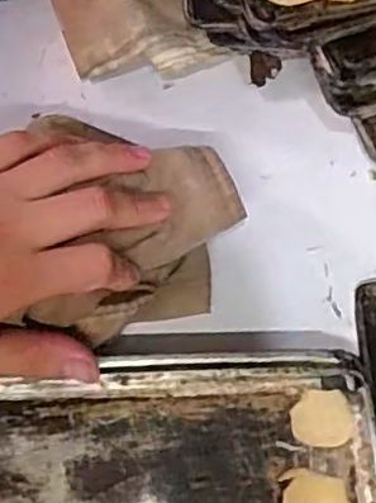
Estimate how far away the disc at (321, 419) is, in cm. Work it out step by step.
Endpoints: (289, 419), (353, 419)
Physical span ~ 3.2 cm
Apparent span = 353 - 289 = 64 px
Focal length ~ 740 px
Depth = focal length * physical span / apparent span = 740 * 3.2 / 64 = 37.0 cm
